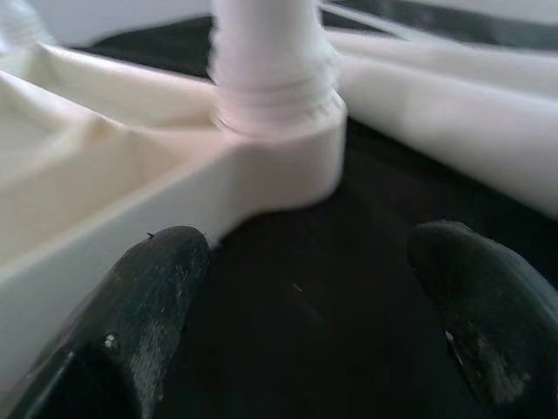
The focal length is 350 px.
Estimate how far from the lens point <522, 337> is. 6.1 centimeters
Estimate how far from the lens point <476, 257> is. 7.4 centimeters
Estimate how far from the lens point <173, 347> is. 7.5 centimeters
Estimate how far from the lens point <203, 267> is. 9.5 centimeters
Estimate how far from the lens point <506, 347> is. 6.4 centimeters
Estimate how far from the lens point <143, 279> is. 6.6 centimeters
